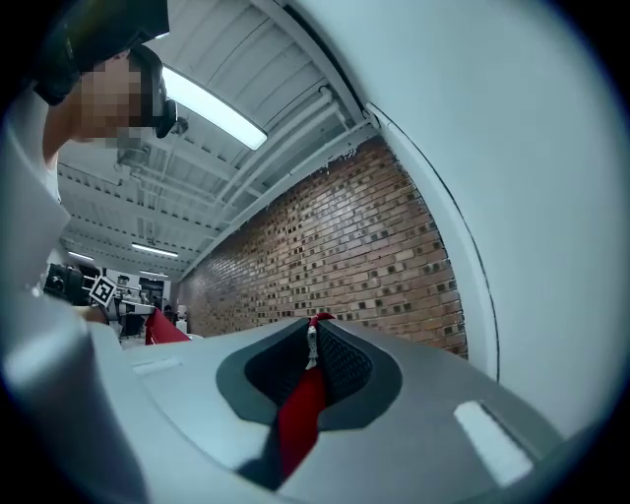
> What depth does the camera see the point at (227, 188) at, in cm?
167.3
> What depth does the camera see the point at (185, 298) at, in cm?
380.5
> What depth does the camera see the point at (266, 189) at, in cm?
213.5
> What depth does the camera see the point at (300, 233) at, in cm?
138.3
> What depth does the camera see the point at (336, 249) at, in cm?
112.4
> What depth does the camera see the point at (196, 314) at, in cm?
282.1
